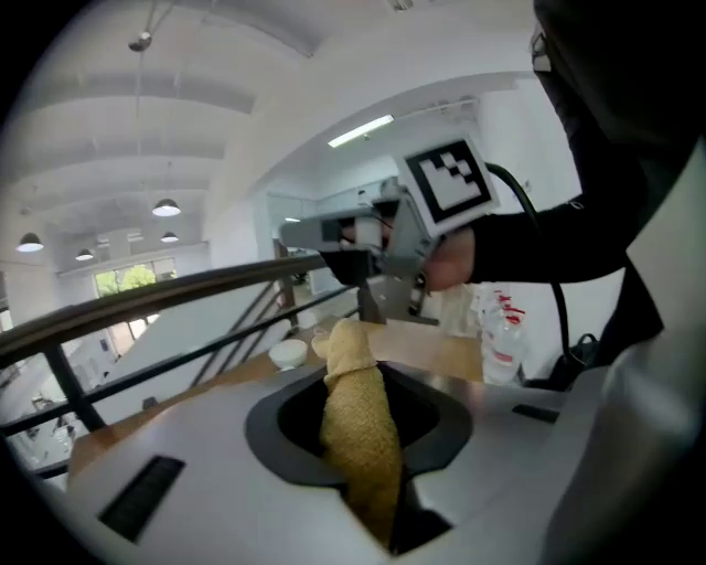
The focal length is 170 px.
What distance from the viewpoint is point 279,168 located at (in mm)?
1779

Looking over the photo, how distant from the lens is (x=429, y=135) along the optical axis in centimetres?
209.5

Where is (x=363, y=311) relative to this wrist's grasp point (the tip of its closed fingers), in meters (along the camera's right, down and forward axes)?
(0.071, 0.167, 1.082)

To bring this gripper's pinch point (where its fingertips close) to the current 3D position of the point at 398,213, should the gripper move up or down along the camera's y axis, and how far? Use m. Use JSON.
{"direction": "up", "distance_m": 0.100}

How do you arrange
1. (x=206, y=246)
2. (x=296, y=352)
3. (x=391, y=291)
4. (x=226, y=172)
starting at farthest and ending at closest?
1. (x=206, y=246)
2. (x=226, y=172)
3. (x=296, y=352)
4. (x=391, y=291)

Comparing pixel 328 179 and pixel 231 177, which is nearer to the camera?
pixel 231 177

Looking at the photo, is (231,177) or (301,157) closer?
(301,157)

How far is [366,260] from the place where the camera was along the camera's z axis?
0.577 ft

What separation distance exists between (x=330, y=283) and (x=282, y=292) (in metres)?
1.84

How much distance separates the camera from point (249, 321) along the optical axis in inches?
70.53

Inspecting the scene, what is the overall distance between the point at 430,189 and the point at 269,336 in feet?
7.67

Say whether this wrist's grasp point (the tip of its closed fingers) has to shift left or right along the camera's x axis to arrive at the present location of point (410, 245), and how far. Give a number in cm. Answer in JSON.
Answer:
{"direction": "right", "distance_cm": 3.2}

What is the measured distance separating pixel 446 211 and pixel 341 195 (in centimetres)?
387.7

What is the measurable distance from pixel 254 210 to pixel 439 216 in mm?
3403

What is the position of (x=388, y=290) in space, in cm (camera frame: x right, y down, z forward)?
(3.2, 0.8, 14.4)

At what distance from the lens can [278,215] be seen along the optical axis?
10.614ft

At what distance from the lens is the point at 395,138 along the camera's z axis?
2.41m

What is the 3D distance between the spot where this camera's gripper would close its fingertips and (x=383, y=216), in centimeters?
10.7

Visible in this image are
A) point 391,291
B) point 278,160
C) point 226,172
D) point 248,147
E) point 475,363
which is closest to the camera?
point 391,291

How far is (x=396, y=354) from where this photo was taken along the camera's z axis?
1.379ft

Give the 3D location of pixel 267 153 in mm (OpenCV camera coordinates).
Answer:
(-1114, -1675, 1724)

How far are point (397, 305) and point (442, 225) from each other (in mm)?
77

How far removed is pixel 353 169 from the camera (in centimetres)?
307.0

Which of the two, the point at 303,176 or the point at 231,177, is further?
the point at 303,176

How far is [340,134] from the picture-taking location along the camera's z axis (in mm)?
1305

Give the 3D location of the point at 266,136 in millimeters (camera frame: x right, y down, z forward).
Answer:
(-1168, -1973, 1675)

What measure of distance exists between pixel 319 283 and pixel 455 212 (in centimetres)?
398.4
